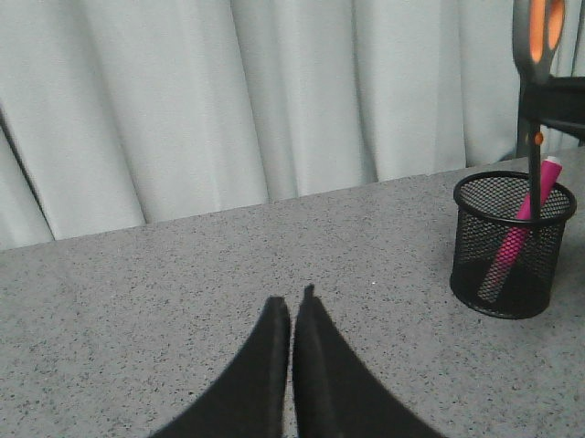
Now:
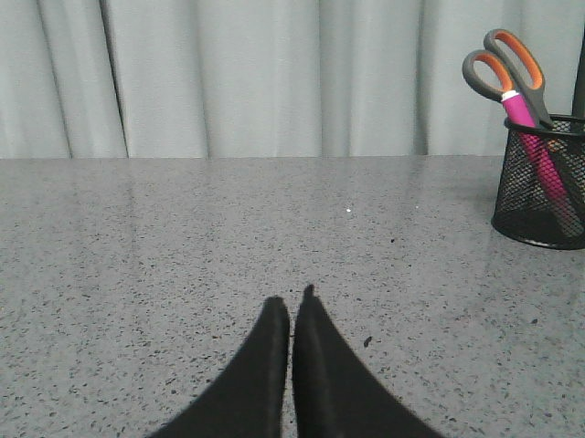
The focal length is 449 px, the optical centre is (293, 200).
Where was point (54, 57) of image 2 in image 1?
out of view
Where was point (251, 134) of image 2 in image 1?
[188, 188]
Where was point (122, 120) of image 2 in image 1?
[38, 201]
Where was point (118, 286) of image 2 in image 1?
out of view
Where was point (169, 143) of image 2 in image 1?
[97, 216]
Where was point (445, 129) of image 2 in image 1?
[393, 152]
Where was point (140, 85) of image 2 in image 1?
[49, 163]
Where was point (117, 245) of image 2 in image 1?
[47, 417]
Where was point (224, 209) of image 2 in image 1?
[166, 322]
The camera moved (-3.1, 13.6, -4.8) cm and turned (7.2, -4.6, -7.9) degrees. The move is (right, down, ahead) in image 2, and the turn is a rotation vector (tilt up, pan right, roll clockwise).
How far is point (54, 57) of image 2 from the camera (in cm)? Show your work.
Match in image 1: out of view, so can't triangulate
Estimated depth ≈ 57.0 cm
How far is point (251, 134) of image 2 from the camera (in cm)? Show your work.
Match in image 1: (188, 188)
Lens distortion: small
With the camera's turn undone = (188, 188) rotated by (-7.2, 4.6, 7.9) degrees = (224, 232)
Disparity in y = 232 - 134 = 98 px
Pixels from centre = 232 - 200 = 32 px
Depth = (focal length * move down - pixels from centre * move ahead) / disparity = (449 * 13.6 - 32 * (-4.8)) / 98 = (6106.4 - (-153.6)) / 98 = 6260 / 98 = 63.9 cm
